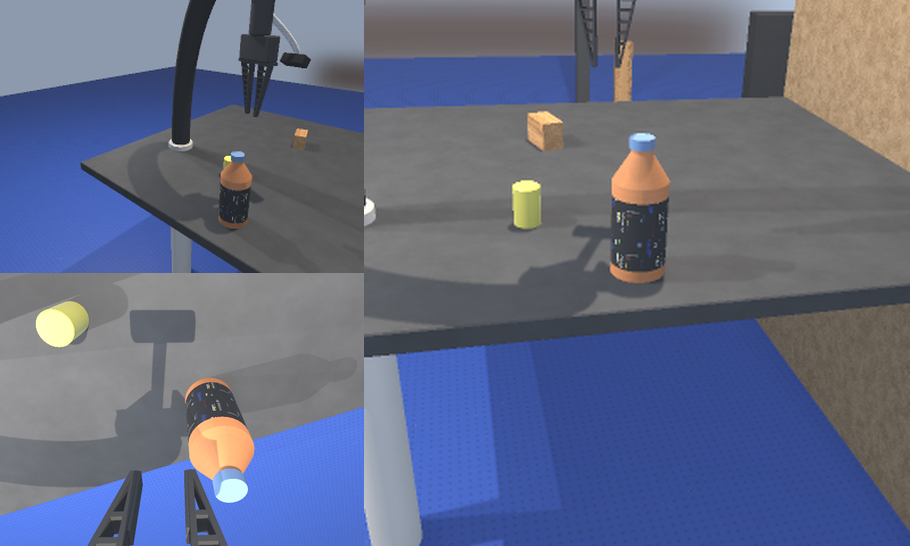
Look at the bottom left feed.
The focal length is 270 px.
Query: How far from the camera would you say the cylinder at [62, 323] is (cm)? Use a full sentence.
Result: The distance from the camera to the cylinder at [62, 323] is 27.7 centimetres.
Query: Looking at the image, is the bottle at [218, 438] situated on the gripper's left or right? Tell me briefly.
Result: The bottle at [218, 438] is positioned to the gripper's right.
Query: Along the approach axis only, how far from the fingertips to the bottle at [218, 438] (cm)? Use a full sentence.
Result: The approach depth from the fingertips to the bottle at [218, 438] is about 10.6 centimetres.
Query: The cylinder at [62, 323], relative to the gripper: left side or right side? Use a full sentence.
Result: Compared with the jaws, the cylinder at [62, 323] is off to the left.
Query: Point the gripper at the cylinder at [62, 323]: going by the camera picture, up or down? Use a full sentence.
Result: In the wrist camera frame, the gripper points at the cylinder at [62, 323] by going up.
